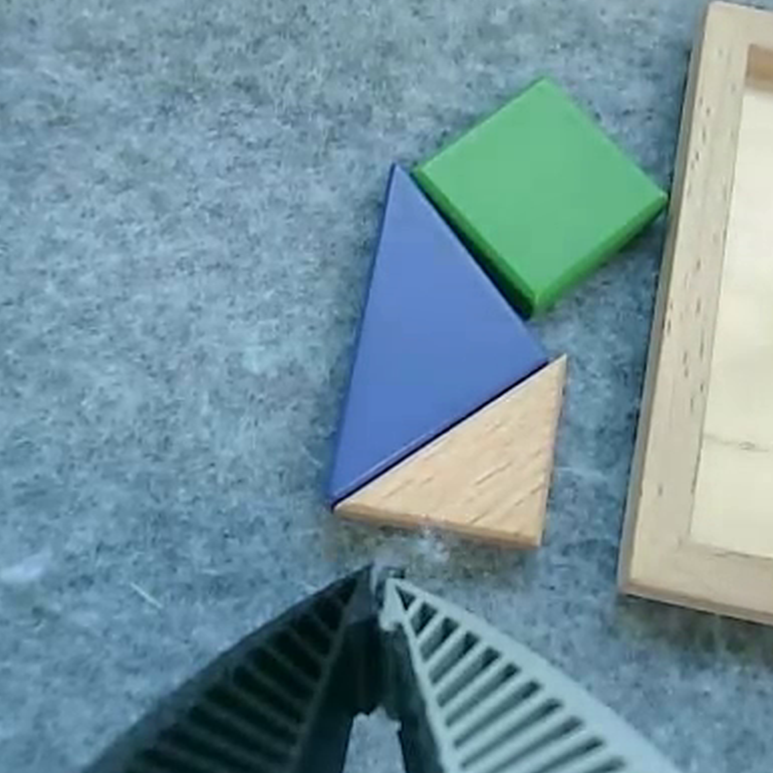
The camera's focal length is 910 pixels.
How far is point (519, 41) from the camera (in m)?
0.175
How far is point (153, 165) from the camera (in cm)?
16.1
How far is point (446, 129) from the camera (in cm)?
17.0
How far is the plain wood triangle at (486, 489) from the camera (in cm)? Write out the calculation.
Physical span ≈ 2.2 cm
Edge pixels: (449, 432), (524, 548)
Span in the image = √((524 − 449)² + (548 − 432)²) = 138 px
Distance = focal length × physical span ÷ span in the image = 910 × 2.2 ÷ 138 = 14.5 cm
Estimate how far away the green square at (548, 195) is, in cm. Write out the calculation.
Physical span ≈ 3.3 cm
Edge pixels: (487, 119), (602, 264)
Span in the image = √((602 − 487)² + (264 − 119)²) = 185 px
Distance = focal length × physical span ÷ span in the image = 910 × 3.3 ÷ 185 = 16.2 cm
